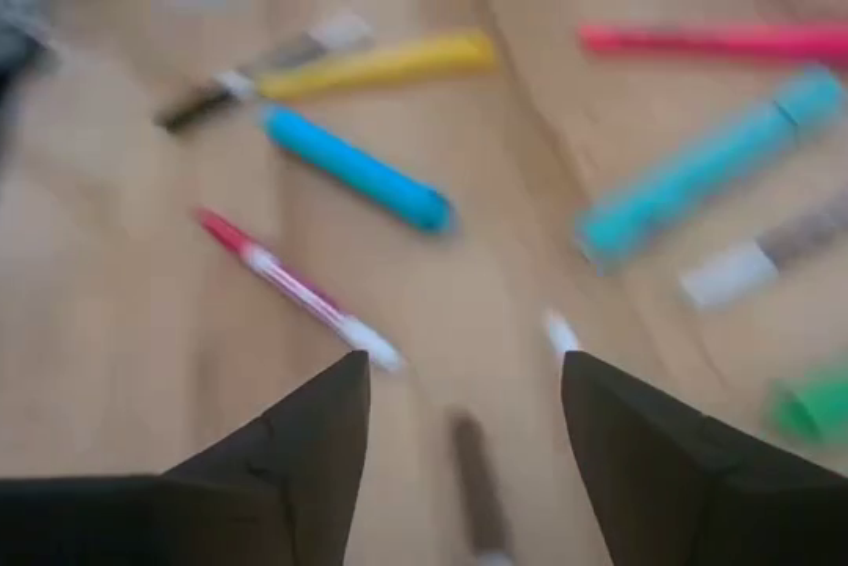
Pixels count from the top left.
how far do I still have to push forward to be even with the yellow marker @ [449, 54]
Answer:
0.198 metres
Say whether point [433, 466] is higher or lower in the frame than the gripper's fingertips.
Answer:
lower
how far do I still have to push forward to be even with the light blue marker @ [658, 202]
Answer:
0.095 metres
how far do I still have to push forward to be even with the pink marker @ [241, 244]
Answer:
0.133 metres
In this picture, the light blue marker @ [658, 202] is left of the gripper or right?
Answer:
right
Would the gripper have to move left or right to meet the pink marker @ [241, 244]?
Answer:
left
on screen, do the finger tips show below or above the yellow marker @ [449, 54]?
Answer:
below
